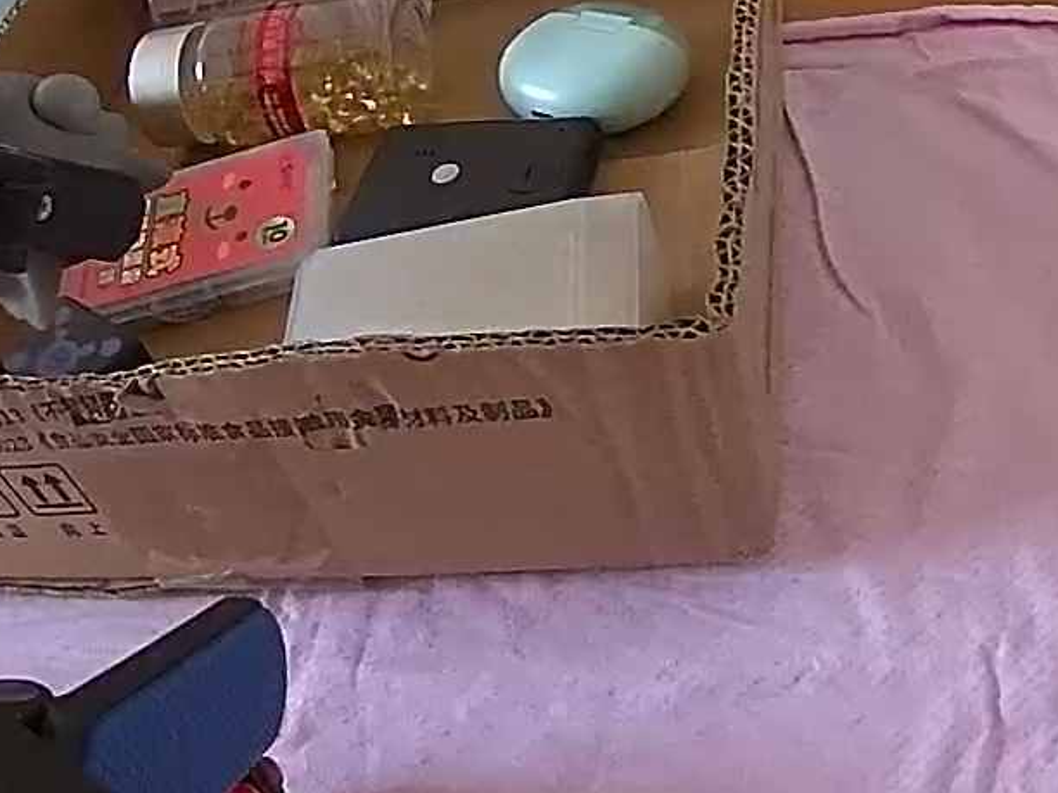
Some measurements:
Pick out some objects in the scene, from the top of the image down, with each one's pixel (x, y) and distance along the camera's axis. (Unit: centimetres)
- red card pack: [218, 232], 35.0 cm
- white box: [592, 261], 27.6 cm

